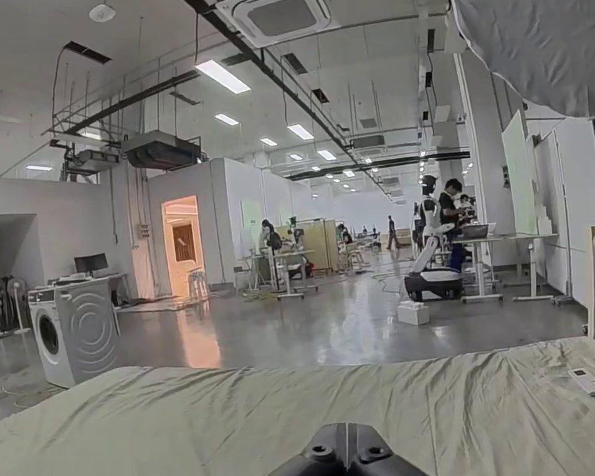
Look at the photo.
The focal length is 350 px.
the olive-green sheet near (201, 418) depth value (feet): 2.8
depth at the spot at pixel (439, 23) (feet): 18.8
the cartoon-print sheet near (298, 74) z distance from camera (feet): no cartoon-print sheet in view
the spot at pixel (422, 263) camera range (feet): 13.6
